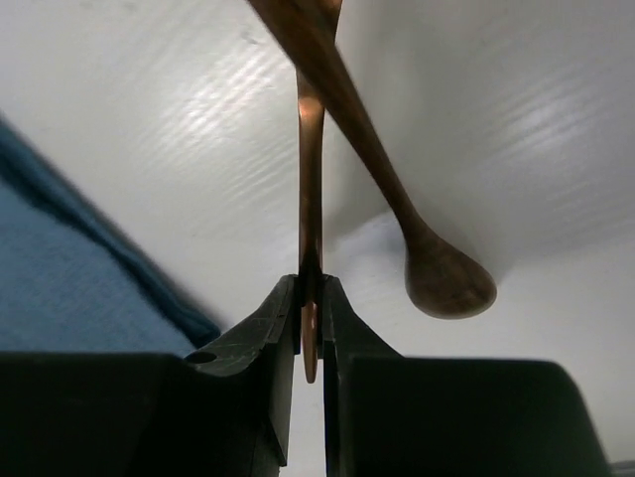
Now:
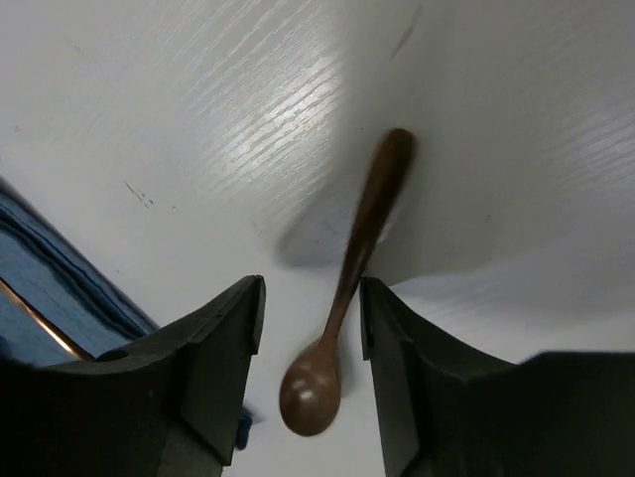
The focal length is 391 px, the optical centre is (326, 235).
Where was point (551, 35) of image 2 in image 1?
out of view
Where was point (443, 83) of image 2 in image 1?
out of view
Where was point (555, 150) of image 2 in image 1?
out of view
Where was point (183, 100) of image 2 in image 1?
out of view
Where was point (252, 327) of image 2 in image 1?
on the gripper
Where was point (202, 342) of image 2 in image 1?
on the gripper
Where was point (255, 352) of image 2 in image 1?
on the gripper
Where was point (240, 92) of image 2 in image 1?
out of view
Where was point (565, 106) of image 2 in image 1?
out of view
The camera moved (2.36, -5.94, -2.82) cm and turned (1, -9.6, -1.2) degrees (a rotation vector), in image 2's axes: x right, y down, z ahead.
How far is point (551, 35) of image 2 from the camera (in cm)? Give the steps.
Match in image 1: out of view, so can't triangulate
Depth ≈ 9.1 cm
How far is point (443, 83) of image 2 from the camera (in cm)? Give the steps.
Match in image 1: out of view, so can't triangulate
Depth ≈ 10.4 cm
